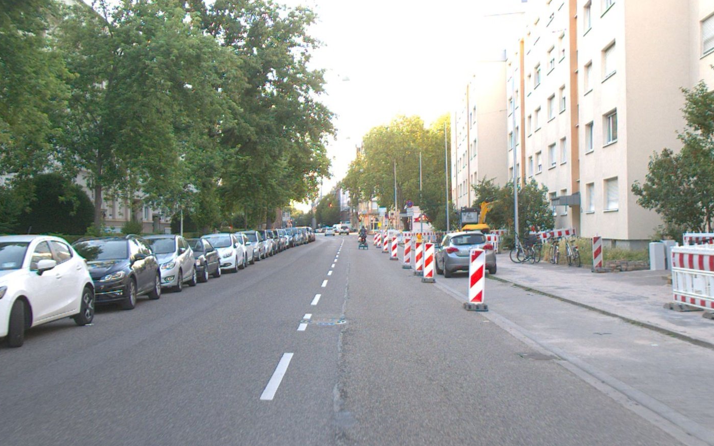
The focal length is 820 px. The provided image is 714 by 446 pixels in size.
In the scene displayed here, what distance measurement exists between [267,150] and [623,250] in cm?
3407

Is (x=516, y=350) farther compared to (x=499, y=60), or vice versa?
(x=499, y=60)

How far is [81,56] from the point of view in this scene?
3068cm

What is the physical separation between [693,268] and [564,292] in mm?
4814

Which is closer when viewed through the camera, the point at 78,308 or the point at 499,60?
the point at 78,308

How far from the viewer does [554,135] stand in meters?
48.0

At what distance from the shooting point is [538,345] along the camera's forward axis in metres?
11.4

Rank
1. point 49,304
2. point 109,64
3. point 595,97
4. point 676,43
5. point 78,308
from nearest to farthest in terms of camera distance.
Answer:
1. point 49,304
2. point 78,308
3. point 109,64
4. point 676,43
5. point 595,97

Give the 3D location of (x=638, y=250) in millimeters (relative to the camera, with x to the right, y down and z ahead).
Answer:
(10506, 972, 30392)

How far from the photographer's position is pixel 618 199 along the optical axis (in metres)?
34.2

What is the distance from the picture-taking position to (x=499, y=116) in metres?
70.1

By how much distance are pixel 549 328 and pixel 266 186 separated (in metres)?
62.8

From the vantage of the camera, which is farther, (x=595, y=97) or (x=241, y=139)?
(x=241, y=139)

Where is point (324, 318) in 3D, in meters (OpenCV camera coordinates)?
(-0.58, 1.59, 14.26)

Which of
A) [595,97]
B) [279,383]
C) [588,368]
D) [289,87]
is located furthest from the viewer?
[289,87]

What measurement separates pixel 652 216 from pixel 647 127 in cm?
341

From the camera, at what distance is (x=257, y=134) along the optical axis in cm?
5436

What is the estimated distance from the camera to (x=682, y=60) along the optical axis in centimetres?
3261

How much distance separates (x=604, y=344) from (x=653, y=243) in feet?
55.0

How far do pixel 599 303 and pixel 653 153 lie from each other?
61.1 feet

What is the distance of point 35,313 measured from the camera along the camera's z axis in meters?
11.7

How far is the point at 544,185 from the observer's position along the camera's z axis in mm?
47014

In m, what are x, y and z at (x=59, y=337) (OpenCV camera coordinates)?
(-4.39, 1.61, 12.19)
